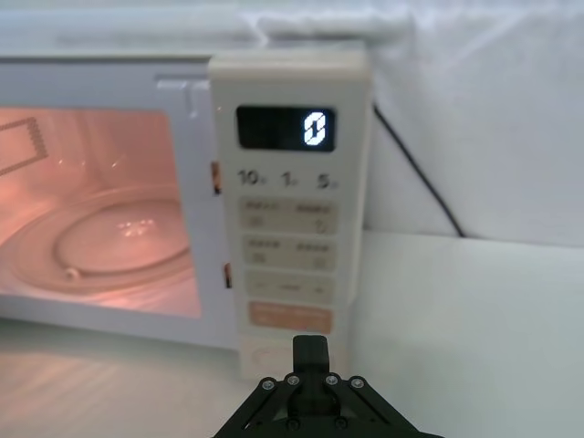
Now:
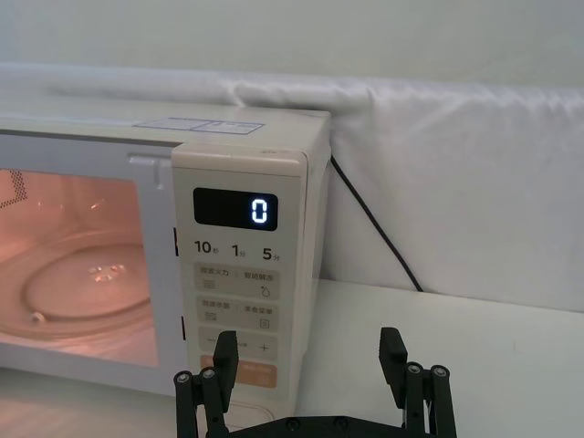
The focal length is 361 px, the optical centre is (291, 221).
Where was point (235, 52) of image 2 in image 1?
out of view
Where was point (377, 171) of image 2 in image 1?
[417, 106]
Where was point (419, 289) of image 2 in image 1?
[462, 235]
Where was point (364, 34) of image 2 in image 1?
out of view
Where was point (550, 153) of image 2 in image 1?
out of view
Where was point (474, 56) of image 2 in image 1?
out of view
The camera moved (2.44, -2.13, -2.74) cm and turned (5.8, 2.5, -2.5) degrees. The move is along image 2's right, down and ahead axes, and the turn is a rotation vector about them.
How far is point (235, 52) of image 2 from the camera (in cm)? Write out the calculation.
Match in image 1: out of view, so can't triangulate
Depth by eye ≈ 55.1 cm
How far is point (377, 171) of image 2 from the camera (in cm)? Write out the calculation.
Match in image 1: (417, 106)
Lens distortion: small
Without the rotation = (417, 106) rotated by (-5.8, -2.5, 2.5) degrees = (401, 151)
Parallax in x = 401 - 377 = 24 px
Pixels from centre = 401 - 291 = 110 px
Depth = (focal length × move right - pixels from centre × move ahead) / parallax = (361 × 2.44 - 110 × (-2.74)) / 24 = (880.84 - (-301.4)) / 24 = 1182.24 / 24 = 49.3 cm
